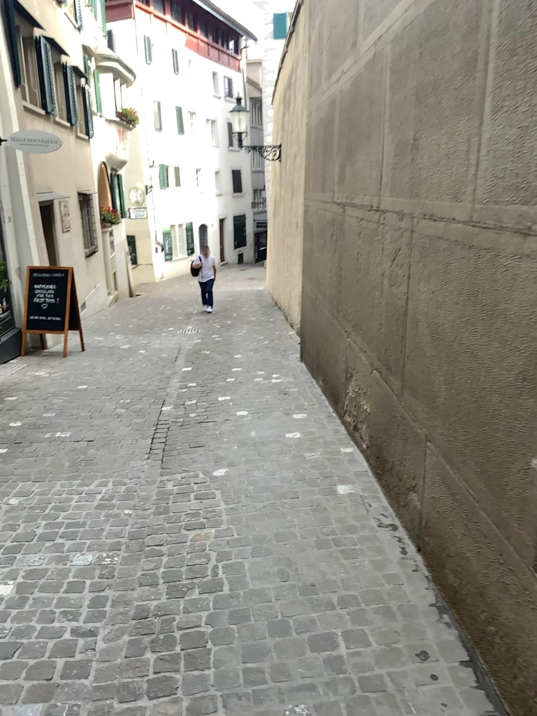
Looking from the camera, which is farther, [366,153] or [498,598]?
[366,153]

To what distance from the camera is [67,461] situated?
3.94m

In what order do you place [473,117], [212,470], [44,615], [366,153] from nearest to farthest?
[473,117]
[44,615]
[366,153]
[212,470]

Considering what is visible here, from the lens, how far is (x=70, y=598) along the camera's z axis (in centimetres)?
246

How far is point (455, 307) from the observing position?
7.10 feet

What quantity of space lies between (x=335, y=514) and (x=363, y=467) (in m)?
0.67

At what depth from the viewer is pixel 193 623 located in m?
2.28

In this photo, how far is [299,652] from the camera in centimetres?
209

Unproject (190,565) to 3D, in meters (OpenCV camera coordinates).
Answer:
(-0.35, 0.97, 2.69)

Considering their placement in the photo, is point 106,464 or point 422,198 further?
point 106,464

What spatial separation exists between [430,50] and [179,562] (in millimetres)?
2437

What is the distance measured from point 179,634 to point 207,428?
242cm

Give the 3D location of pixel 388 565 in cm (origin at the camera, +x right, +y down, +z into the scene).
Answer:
(53, 93, 259)

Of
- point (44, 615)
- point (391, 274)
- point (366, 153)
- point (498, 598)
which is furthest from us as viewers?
point (366, 153)

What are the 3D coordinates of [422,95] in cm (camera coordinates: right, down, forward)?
(65, -107, 251)

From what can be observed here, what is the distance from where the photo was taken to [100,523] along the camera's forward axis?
310 cm

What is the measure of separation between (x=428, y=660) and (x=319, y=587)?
557 mm

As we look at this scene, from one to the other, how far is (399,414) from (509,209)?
1426 mm

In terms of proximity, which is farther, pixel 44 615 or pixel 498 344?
pixel 44 615

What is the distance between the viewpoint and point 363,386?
377 centimetres

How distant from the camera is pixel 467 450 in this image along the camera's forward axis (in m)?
2.07

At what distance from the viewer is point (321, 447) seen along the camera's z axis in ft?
13.4

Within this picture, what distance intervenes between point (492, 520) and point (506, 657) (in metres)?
0.39
